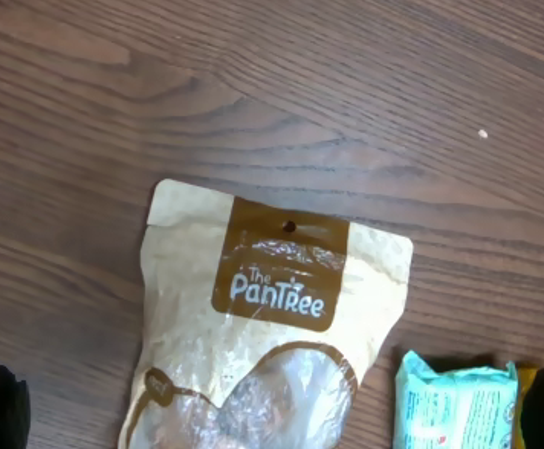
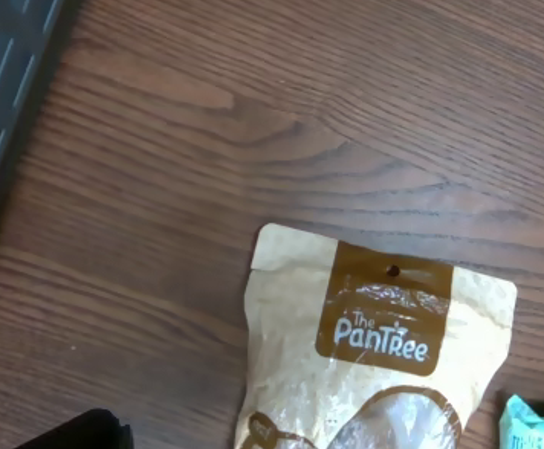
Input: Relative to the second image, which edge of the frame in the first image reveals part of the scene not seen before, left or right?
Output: right
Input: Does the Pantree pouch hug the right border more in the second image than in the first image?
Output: yes
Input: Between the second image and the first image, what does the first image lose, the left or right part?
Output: left
